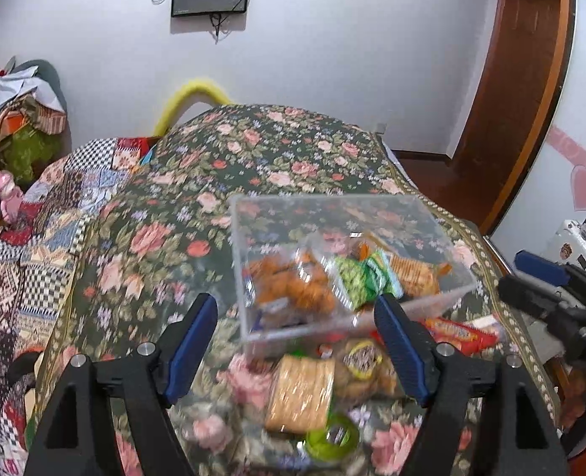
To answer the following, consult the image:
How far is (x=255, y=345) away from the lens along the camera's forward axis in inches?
7.20

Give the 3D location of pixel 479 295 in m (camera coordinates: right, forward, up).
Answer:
(0.276, 0.306, -0.089)

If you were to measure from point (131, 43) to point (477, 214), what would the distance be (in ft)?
8.38

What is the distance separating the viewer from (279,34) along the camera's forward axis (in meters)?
1.10

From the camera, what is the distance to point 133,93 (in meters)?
1.09

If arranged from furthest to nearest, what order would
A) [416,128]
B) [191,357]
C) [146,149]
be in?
[416,128] → [146,149] → [191,357]

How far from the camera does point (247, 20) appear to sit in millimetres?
997

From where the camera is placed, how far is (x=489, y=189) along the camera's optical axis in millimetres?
1588

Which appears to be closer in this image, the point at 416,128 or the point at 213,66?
the point at 213,66

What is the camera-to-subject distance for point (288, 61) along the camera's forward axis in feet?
4.04

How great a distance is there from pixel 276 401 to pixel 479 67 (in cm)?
246.4

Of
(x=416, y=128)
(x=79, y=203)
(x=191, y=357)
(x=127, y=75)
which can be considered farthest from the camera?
(x=416, y=128)

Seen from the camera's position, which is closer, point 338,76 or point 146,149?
point 146,149

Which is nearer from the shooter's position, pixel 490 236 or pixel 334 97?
pixel 490 236

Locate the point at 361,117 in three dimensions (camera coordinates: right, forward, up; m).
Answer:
(0.476, 1.625, 0.835)

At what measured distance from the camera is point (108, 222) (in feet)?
1.11

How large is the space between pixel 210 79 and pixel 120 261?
1308mm

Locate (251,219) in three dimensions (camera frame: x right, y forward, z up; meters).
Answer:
(-0.046, 0.290, 0.021)

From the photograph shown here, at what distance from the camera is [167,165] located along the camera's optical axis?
51.6 cm

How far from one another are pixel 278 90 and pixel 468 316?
148.7 centimetres

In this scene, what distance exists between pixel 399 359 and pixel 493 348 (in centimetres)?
30.0

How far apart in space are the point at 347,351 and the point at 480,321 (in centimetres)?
20.5

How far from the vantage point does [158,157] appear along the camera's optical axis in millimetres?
534
